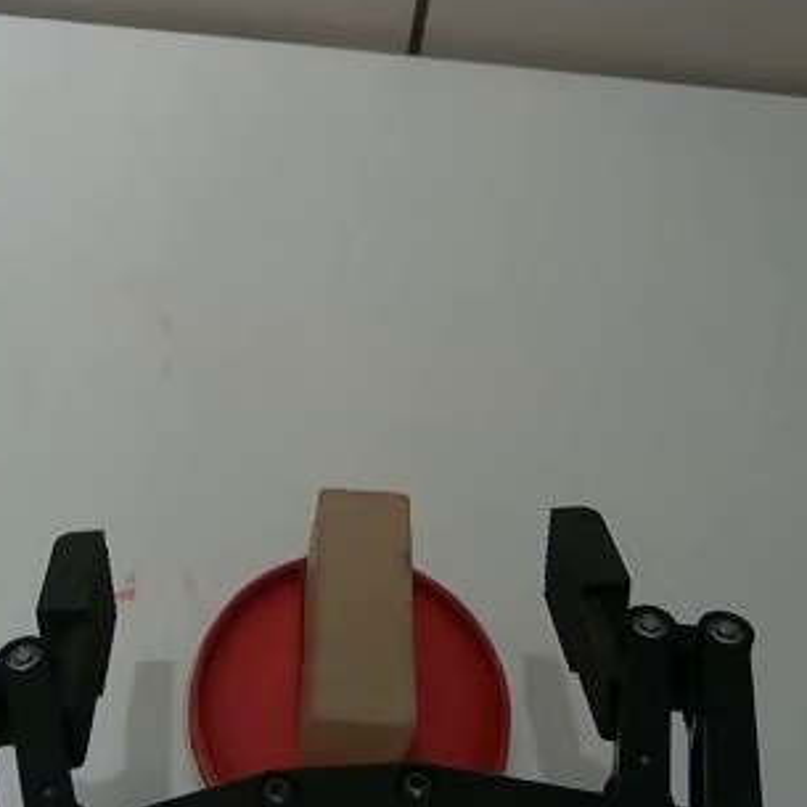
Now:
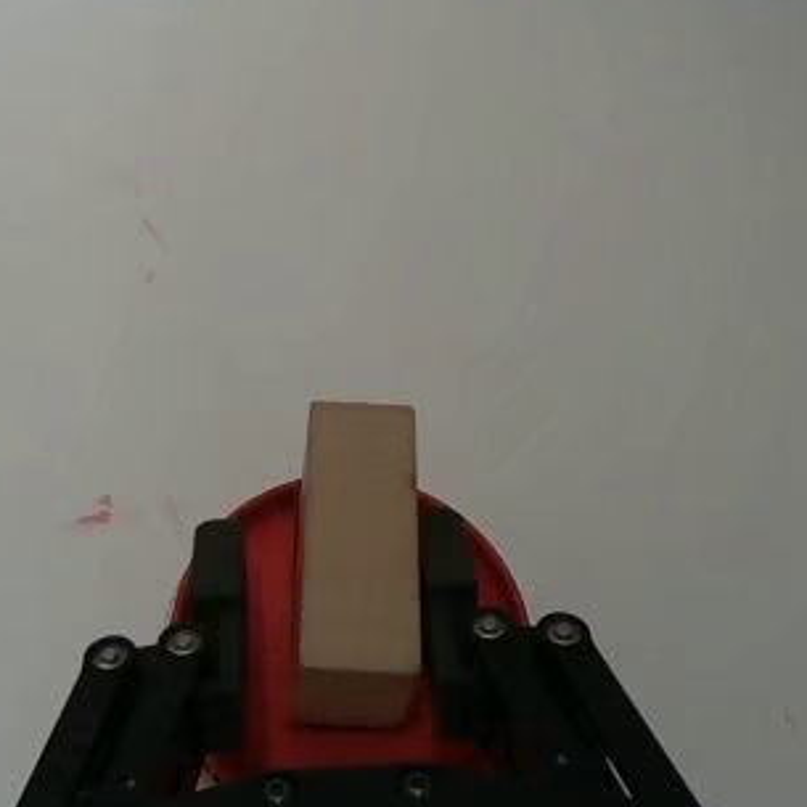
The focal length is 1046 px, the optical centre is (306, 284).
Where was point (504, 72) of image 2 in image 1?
[485, 183]
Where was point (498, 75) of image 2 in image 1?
[480, 186]
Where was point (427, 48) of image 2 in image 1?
[416, 161]
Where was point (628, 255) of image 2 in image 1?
[597, 351]
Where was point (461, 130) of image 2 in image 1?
[447, 237]
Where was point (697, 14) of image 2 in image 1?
[659, 128]
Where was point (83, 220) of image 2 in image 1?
[109, 321]
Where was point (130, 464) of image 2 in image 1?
[153, 543]
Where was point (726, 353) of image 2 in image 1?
[684, 440]
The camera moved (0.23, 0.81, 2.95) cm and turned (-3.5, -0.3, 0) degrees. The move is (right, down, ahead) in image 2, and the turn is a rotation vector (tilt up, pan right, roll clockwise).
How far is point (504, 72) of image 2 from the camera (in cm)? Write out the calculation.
Match in image 1: (485, 183)
Lens distortion: small
Without the rotation = (485, 183) rotated by (3.5, 0.3, 0) degrees = (492, 118)
Shift in y = 118 - 72 = 46 px
Pixels from centre = 118 - 284 = -166 px
Depth = (focal length · move down - pixels from centre · move ahead) / shift = (1046 · 0.81 - (-166) · 2.95) / 46 = (847.26 - (-489.7)) / 46 = 1336.96 / 46 = 29.1 cm
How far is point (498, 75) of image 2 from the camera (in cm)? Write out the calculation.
Match in image 1: (480, 186)
Lens distortion: small
Without the rotation = (480, 186) rotated by (3.5, 0.3, 0) degrees = (487, 121)
Shift in y = 121 - 75 = 46 px
Pixels from centre = 121 - 284 = -163 px
Depth = (focal length · move down - pixels from centre · move ahead) / shift = (1046 · 0.81 - (-163) · 2.95) / 46 = (847.26 - (-480.85)) / 46 = 1328.11 / 46 = 28.9 cm
